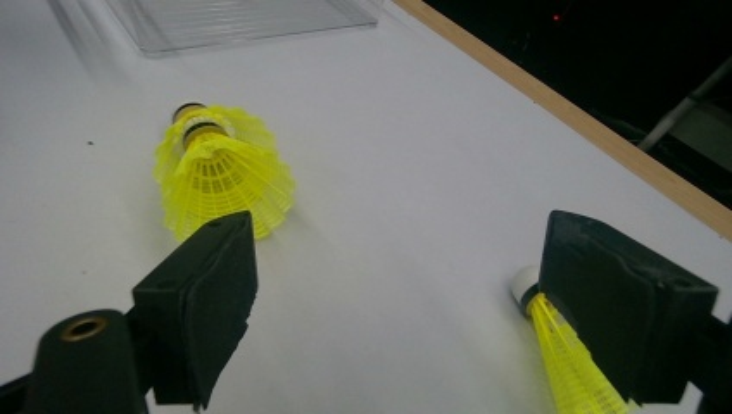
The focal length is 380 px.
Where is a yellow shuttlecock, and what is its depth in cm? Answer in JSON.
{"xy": [221, 175], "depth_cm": 20.5}
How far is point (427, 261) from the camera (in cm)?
23.0
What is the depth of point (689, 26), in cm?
131.2
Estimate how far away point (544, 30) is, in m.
1.84
